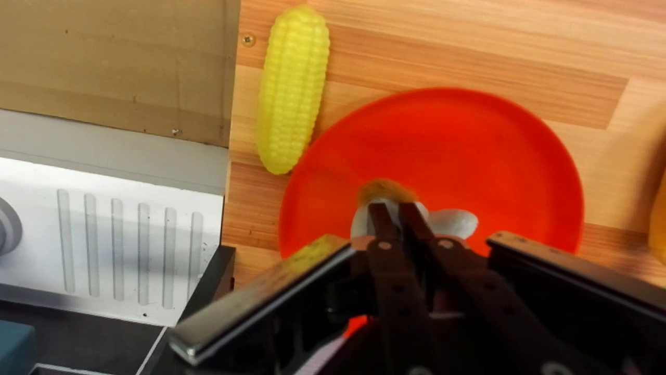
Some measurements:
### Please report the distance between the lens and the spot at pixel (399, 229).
0.150m.

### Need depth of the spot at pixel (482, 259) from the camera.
0.123m.

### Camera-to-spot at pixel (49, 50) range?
0.320m.

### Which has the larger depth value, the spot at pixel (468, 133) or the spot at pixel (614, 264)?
The spot at pixel (614, 264).

